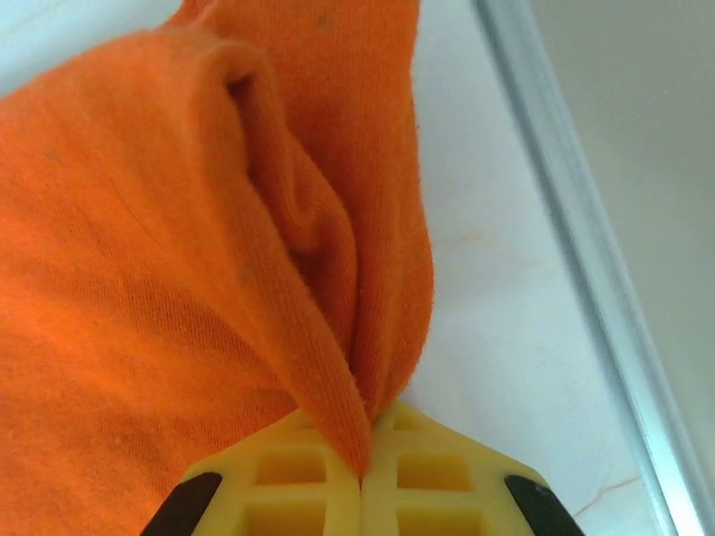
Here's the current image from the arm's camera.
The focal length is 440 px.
Q1. Please identify which of the metal rail @ 581,235 and the t-shirt @ 156,290 is nearest the camera.
A1. the t-shirt

Q2. What's the depth of the surface at 631,356 in this frame? No need to be exact. Write numbers in words.
A2. fourteen centimetres

Q3. Please give distance of the t-shirt @ 156,290 from the metal rail @ 581,235. No need to be exact. Write numbers in words.
A3. thirteen centimetres

Q4. Checking: how far is the surface at 454,206 from my camera right now? No need to be exact. Write numbers in words.
A4. thirteen centimetres

Q5. Along the viewing direction, how far away is the surface at 344,417? No need to be exact. Write numbers in words.
A5. seven centimetres

Q6. Tell me the distance between the camera and the surface at 701,333. No need to be exact. Write numbers in words.
A6. fourteen centimetres

Q7. Guess how far the surface at 374,135 is from the lens. No need to be exact. Write numbers in words.
A7. nine centimetres

Q8. Tell me the distance from the viewpoint to the surface at 34,193. No need to be exact. Write numbers in words.
A8. eleven centimetres

